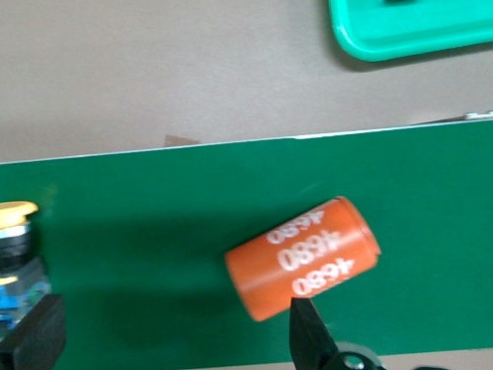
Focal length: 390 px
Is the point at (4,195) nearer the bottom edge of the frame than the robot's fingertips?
no
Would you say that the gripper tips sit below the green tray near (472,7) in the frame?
yes
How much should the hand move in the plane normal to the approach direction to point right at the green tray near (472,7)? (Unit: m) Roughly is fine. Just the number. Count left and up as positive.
-0.23, 0.17
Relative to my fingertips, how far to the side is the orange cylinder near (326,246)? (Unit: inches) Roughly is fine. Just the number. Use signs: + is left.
-3
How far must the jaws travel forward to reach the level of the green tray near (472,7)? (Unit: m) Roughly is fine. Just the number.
0.16
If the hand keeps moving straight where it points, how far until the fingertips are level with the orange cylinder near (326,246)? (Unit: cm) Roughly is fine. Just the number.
6
